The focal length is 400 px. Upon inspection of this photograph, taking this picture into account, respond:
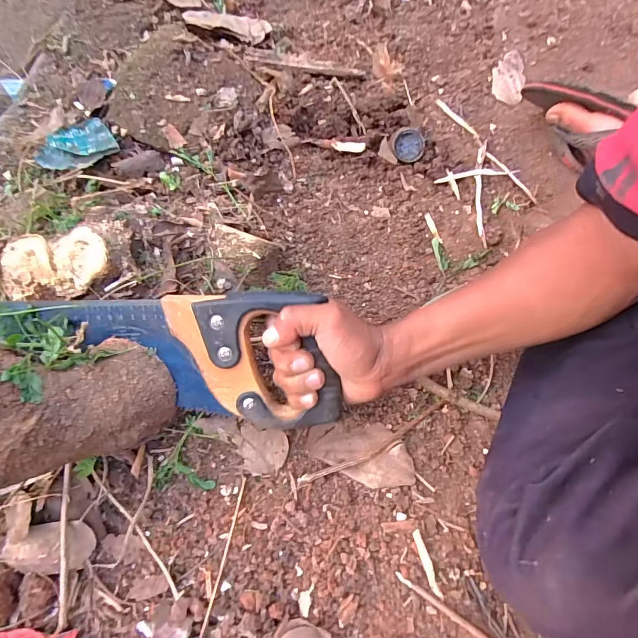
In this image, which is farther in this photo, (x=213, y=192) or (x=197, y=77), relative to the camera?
(x=197, y=77)

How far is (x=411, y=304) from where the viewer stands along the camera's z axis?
42.0cm

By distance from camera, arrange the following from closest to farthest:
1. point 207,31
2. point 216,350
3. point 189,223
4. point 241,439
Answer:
point 216,350
point 241,439
point 189,223
point 207,31

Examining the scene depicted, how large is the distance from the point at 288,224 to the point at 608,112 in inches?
13.94

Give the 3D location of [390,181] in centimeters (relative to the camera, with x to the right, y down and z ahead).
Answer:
(8.4, -16.0, 46.7)

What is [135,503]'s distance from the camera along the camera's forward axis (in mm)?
351

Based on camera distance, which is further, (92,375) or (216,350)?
(216,350)

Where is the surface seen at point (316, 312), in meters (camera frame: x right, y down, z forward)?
(-0.002, -0.004, 0.297)

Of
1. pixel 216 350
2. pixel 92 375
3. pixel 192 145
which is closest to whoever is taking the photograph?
pixel 92 375

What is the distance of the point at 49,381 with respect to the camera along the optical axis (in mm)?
263

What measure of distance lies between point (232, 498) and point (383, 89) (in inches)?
19.74

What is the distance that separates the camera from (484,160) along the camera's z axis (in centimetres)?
47.3

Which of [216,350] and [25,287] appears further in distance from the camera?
[25,287]

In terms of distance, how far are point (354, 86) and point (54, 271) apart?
41.5 centimetres

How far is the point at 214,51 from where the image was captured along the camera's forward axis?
515 mm

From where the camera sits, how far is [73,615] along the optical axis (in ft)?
1.052

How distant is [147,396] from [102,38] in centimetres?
53.9

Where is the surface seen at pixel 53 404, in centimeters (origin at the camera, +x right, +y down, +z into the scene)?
(-17.1, 5.5, 25.7)

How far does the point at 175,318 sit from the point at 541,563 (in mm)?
298

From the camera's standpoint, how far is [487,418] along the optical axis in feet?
1.237

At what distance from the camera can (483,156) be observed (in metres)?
0.473

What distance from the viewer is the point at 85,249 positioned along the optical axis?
1.218 ft

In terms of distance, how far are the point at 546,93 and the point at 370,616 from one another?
1.804ft
